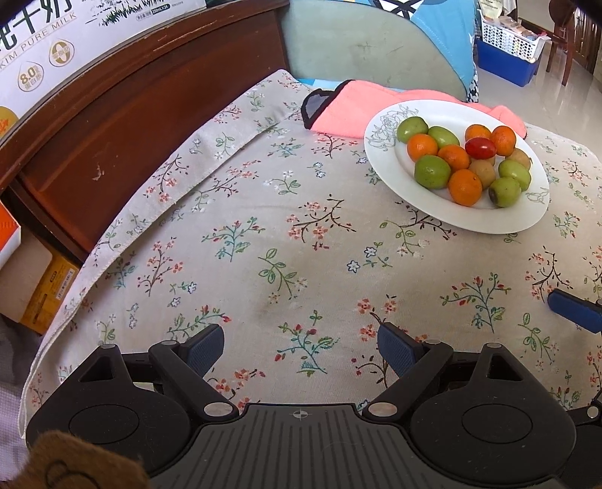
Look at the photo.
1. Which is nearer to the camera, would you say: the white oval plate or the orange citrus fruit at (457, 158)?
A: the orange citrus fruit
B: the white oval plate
A
